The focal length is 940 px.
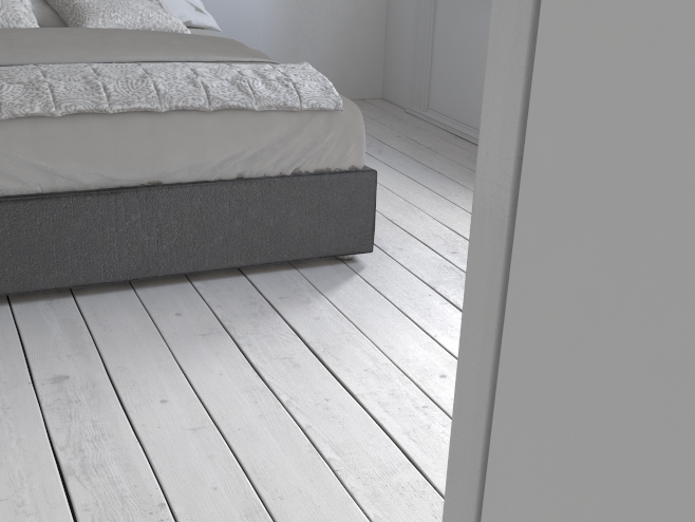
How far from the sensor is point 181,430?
2.10 metres

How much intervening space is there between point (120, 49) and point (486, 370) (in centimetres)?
302

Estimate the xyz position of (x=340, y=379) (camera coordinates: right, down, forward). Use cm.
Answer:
(-2, 30, 235)

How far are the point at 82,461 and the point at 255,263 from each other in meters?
1.10

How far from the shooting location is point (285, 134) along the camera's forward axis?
2.87 metres

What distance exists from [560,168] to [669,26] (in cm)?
10

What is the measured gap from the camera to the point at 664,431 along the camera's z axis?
417 mm

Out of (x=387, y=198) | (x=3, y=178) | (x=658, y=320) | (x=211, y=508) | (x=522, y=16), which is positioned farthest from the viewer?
(x=387, y=198)

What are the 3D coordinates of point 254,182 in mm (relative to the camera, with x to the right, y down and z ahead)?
(-282, -237, 2872)

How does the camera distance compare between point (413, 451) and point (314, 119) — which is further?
point (314, 119)

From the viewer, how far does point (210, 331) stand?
2603mm

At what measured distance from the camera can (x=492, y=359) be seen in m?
0.57

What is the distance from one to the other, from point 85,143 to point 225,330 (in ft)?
2.08

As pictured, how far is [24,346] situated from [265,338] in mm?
622

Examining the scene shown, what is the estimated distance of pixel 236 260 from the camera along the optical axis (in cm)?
293

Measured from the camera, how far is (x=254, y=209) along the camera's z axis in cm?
290

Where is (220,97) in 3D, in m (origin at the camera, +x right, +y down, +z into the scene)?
(-0.37, -0.47, 2.77)

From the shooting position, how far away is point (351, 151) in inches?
117

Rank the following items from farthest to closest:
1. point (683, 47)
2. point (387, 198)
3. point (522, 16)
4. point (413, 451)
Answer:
1. point (387, 198)
2. point (413, 451)
3. point (522, 16)
4. point (683, 47)

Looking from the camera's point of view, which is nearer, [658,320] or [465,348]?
[658,320]

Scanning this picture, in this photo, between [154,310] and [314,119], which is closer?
[154,310]

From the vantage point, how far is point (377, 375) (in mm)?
2381

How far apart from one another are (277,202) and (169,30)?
4.76 ft
